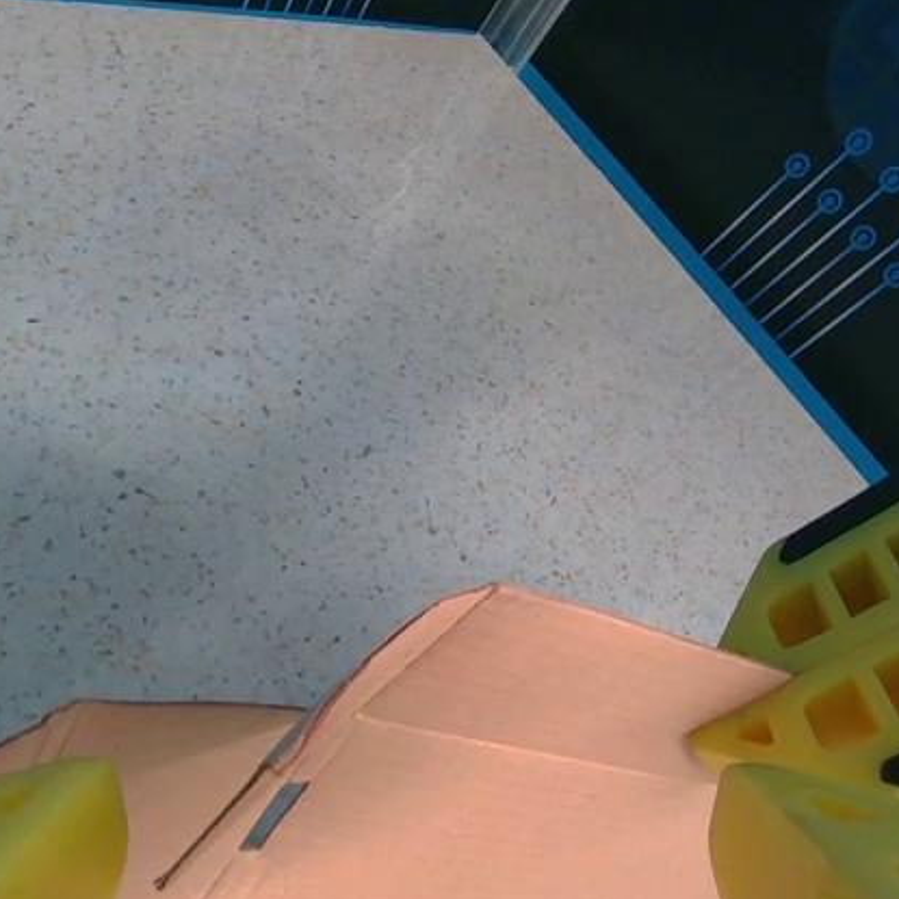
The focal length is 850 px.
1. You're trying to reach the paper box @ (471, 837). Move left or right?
Right.
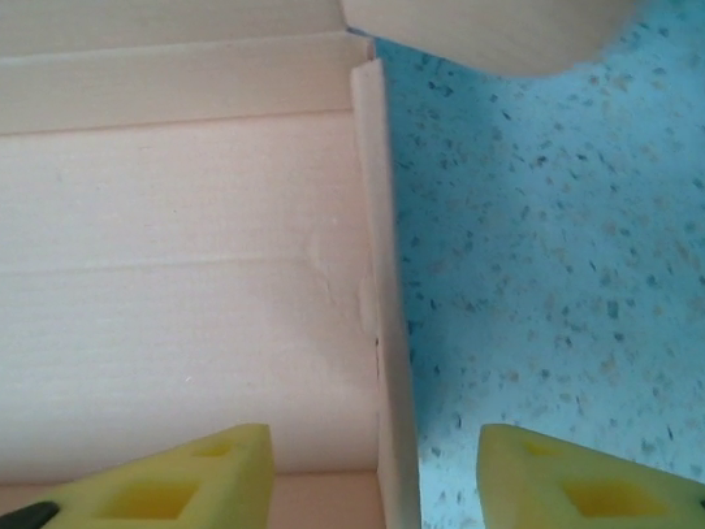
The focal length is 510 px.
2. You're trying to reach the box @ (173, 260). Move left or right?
Left.
